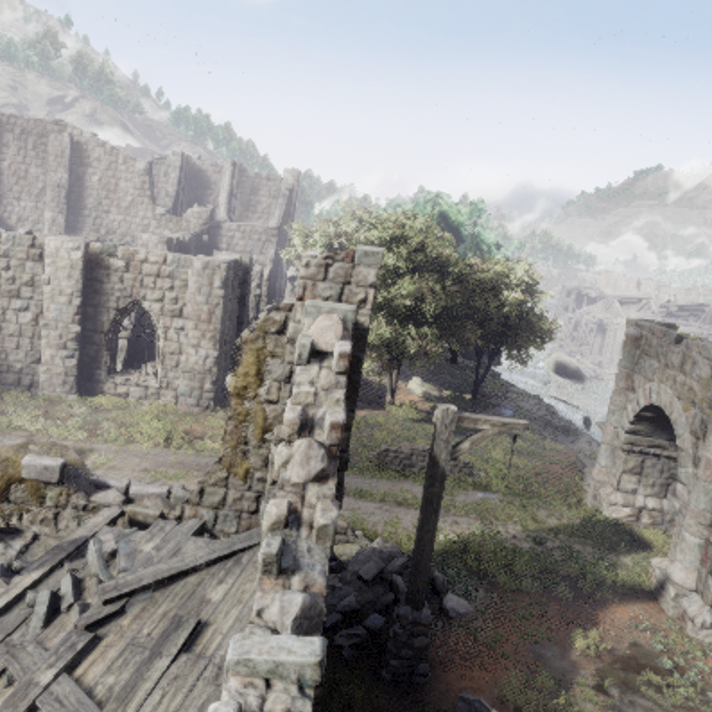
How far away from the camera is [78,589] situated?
8512 millimetres

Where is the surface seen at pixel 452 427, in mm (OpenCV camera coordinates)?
(1587, 1150, 9193)

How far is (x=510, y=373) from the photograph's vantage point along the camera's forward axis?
57314 mm

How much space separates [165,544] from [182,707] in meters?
2.99

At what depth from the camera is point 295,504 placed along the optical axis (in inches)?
280

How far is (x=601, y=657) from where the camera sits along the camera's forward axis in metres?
10.9

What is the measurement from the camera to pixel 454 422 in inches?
361

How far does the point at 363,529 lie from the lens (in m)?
14.8

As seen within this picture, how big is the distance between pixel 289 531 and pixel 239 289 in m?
20.4

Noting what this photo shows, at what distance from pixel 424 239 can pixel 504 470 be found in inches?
354

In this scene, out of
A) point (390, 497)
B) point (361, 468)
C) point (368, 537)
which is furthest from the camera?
point (361, 468)

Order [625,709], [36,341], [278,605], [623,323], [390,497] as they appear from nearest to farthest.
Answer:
1. [278,605]
2. [625,709]
3. [390,497]
4. [36,341]
5. [623,323]

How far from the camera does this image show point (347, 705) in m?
9.23

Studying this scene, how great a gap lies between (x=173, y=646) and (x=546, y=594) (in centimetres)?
875

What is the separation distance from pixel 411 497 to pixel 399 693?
7.43m

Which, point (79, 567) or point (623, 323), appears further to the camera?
point (623, 323)

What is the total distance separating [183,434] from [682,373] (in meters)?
15.1

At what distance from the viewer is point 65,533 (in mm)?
10690

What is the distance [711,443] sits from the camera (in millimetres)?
12046

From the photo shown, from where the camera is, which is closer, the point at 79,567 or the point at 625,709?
the point at 79,567

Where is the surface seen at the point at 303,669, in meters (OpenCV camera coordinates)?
(-0.42, 2.68, 5.08)

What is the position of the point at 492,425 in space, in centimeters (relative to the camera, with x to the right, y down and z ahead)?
(225, 114, 925)
